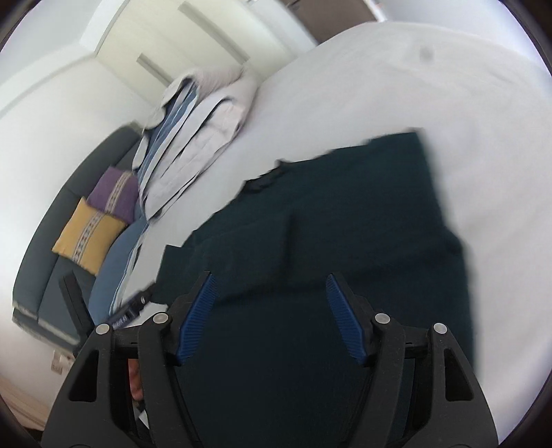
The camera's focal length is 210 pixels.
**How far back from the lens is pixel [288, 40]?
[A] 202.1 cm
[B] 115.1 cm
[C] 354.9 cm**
A

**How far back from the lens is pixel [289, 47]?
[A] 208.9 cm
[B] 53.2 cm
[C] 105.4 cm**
A

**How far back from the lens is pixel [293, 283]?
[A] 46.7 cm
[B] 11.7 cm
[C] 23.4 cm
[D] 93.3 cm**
C

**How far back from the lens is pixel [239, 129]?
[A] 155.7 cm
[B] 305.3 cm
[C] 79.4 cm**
C

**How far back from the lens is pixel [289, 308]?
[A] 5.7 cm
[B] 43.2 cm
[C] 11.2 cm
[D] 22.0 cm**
D

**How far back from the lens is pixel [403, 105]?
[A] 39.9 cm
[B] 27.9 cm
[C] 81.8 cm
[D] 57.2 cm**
B

